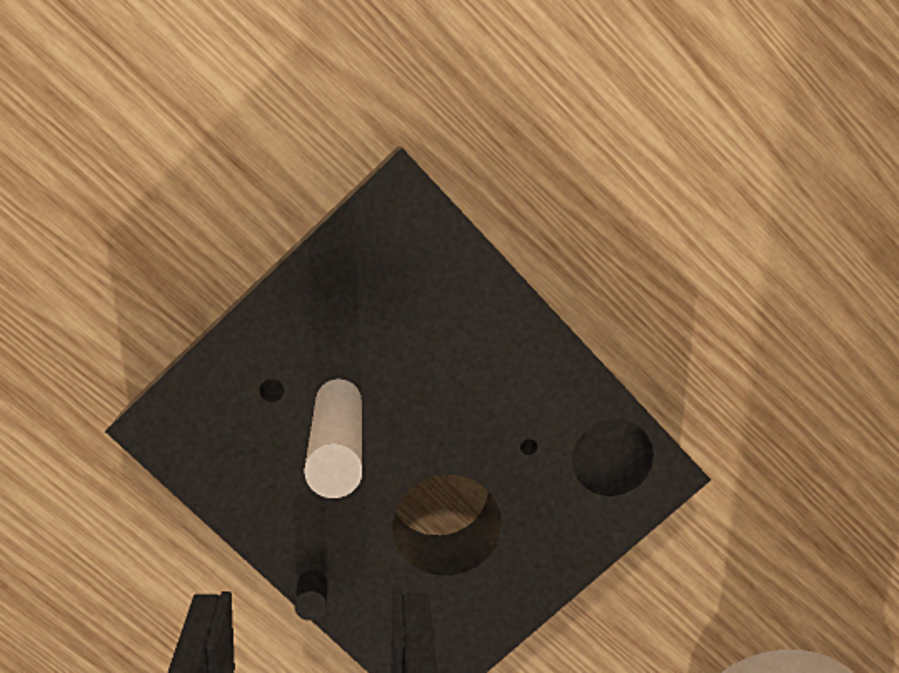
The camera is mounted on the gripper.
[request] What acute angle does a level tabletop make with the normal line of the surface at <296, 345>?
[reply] 90 deg
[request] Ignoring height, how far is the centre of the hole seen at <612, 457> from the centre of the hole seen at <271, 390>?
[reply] 5.0 in
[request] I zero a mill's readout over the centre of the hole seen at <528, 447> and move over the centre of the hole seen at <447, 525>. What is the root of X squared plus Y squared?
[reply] 1.7 in
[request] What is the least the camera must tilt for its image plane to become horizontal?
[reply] 16 deg
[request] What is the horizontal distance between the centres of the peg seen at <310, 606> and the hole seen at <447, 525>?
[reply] 2.2 in
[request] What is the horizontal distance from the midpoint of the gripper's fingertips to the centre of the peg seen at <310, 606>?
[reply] 3.1 in
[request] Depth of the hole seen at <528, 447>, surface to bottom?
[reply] 0.2 in
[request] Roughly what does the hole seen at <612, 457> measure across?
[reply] 1.2 in
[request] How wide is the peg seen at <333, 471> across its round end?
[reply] 0.6 in
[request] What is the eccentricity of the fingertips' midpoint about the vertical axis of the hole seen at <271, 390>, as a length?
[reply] 0.9 in
